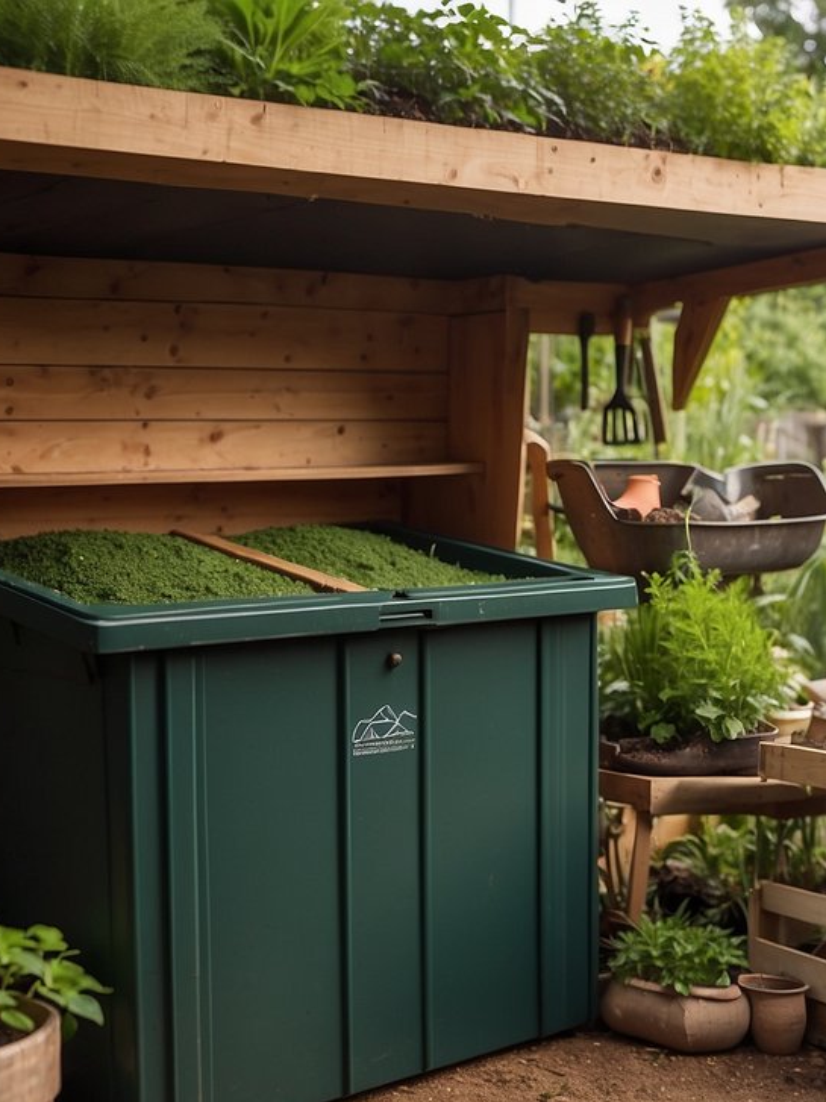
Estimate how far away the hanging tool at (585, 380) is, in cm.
510.9
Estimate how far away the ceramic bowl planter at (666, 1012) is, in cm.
408.6
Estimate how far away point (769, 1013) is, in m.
4.102
